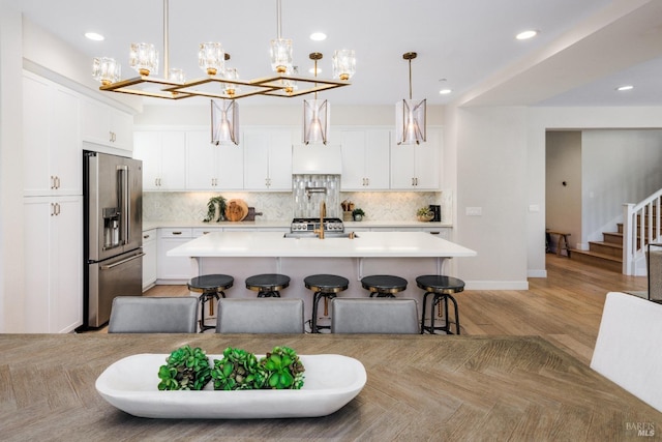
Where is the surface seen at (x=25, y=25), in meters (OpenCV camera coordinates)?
(-2.29, -1.47, 2.90)

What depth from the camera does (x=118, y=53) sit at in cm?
365

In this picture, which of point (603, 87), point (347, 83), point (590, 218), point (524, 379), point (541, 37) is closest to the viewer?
point (524, 379)

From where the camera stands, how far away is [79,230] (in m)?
3.57

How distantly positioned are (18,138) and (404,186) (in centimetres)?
450

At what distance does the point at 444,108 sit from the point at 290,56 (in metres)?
4.46

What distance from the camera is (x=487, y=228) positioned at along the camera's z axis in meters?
5.30

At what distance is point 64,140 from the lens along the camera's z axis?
3357mm

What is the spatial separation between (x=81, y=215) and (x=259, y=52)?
89.1 inches

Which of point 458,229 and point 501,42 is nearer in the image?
point 501,42

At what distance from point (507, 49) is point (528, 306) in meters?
2.84

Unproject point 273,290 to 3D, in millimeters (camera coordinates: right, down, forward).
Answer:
(-439, 530, 2951)

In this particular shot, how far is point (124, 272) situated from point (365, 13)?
134 inches

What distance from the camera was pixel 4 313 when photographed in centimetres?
268

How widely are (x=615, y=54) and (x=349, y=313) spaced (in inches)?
126

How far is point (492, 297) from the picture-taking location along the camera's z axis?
491 cm

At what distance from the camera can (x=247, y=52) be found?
12.0 feet

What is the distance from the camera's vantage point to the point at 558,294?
199 inches

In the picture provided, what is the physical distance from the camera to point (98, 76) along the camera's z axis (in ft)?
6.17

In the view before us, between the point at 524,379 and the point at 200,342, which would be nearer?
the point at 524,379

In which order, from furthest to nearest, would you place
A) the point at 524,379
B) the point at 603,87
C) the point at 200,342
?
the point at 603,87, the point at 200,342, the point at 524,379

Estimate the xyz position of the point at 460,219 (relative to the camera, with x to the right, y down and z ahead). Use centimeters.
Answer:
(178, -1, 529)
